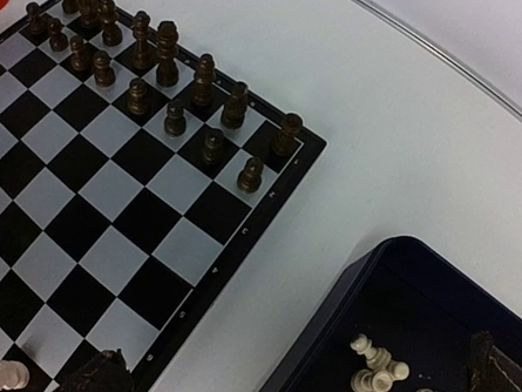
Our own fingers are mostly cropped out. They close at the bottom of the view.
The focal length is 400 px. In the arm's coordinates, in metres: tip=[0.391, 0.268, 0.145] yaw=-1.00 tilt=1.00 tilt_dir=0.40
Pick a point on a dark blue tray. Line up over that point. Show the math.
Dark blue tray: at (402, 295)
Spot straight below the gripper: (233, 379)
Gap right in the picture ≈ 0.117 m
Gap up in the picture ≈ 0.056 m
Picture right, in the arm's axes = (cos(yaw), sin(yaw)) = (cos(-1.00), sin(-1.00)) = (0.540, -0.841)
Picture up, in the arm's axes = (-sin(yaw), cos(yaw)) = (0.841, 0.540)
Move = gap right * picture right + gap up * picture up = 0.117 * (0.540, -0.841) + 0.056 * (0.841, 0.540) = (0.110, -0.068) m
Goal = tip + move = (0.391, 0.268) + (0.110, -0.068) = (0.501, 0.200) m
Distance to move = sqrt(0.110^2 + (-0.068)^2) = 0.129 m
Lined up before the move (within 0.02 m)? 0.129 >= 0.02, so no
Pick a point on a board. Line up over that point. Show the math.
Board: at (87, 235)
Spot straight below the gripper: (233, 379)
Gap right in the picture ≈ -0.094 m
Gap up in the picture ≈ 0.077 m
Picture right, in the arm's axes = (cos(yaw), sin(yaw)) = (cos(-1.00), sin(-1.00)) = (0.540, -0.841)
Picture up, in the arm's axes = (-sin(yaw), cos(yaw)) = (0.841, 0.540)
Move = gap right * picture right + gap up * picture up = -0.094 * (0.540, -0.841) + 0.077 * (0.841, 0.540) = (0.014, 0.121) m
Goal = tip + move = (0.391, 0.268) + (0.014, 0.121) = (0.405, 0.389) m
Distance to move = sqrt(0.014^2 + 0.121^2) = 0.122 m
Lined up before the move (within 0.02 m)? 0.122 >= 0.02, so no
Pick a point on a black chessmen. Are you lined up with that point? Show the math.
Black chessmen: at (168, 74)
Spot straight below the gripper: (233, 379)
Gap right in the picture ≈ -0.061 m
Gap up in the picture ≈ 0.198 m
Picture right, in the arm's axes = (cos(yaw), sin(yaw)) = (cos(-1.00), sin(-1.00)) = (0.540, -0.841)
Picture up, in the arm's axes = (-sin(yaw), cos(yaw)) = (0.841, 0.540)
Move = gap right * picture right + gap up * picture up = -0.061 * (0.540, -0.841) + 0.198 * (0.841, 0.540) = (0.134, 0.158) m
Goal = tip + move = (0.391, 0.268) + (0.134, 0.158) = (0.525, 0.426) m
Distance to move = sqrt(0.134^2 + 0.158^2) = 0.207 m
Lined up (within 0.02 m)? 0.207 >= 0.02, so no
